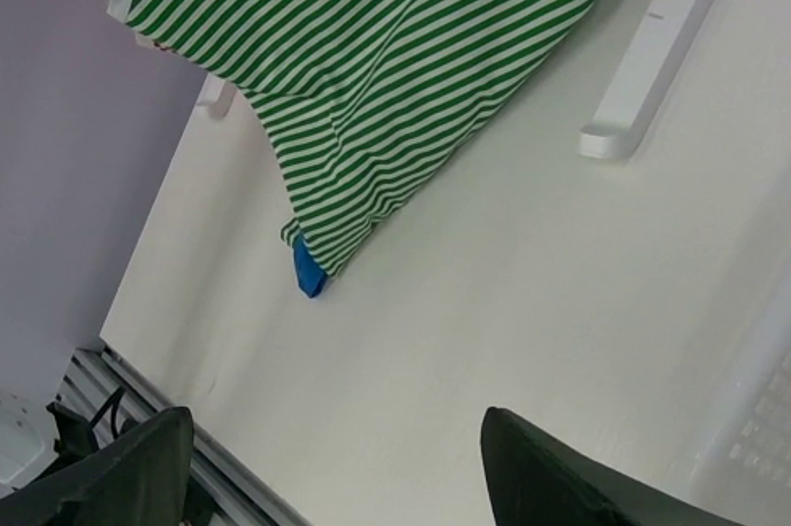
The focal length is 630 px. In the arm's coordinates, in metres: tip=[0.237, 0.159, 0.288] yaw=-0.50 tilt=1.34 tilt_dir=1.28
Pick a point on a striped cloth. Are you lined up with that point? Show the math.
Striped cloth: at (372, 50)
Where the gripper would land if it went straight down: (675, 510)
Gap right in the picture ≈ -0.118 m
Gap up in the picture ≈ 0.330 m
Picture right, in the arm's axes = (cos(yaw), sin(yaw)) = (cos(-0.50), sin(-0.50)) = (0.878, -0.479)
Picture up, in the arm's axes = (-sin(yaw), cos(yaw)) = (0.479, 0.878)
Move = gap right · picture right + gap up · picture up = -0.118 · (0.878, -0.479) + 0.330 · (0.479, 0.878) = (0.054, 0.346) m
New position = tip + move = (0.237, 0.159) + (0.054, 0.346) = (0.291, 0.505) m
Distance to move = √(0.054² + 0.346²) = 0.350 m
Lined up (within 0.02 m)? 0.350 ≥ 0.02, so no
